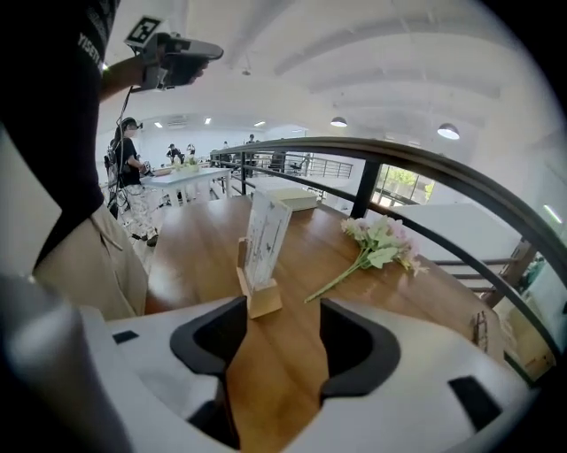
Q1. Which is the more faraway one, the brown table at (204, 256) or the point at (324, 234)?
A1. The point at (324, 234).

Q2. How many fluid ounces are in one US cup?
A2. There are 8 US fluid ounces in one US cup.

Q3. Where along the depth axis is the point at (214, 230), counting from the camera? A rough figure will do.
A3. 33 centimetres.

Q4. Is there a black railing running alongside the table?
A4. Yes, there is.

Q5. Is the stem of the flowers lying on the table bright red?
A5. No, the stem of the flowers is green.

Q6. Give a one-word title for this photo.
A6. Workspace

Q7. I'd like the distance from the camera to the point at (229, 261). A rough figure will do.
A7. 24 centimetres.

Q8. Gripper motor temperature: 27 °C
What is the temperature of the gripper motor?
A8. The gripper motor is at 27 °C.

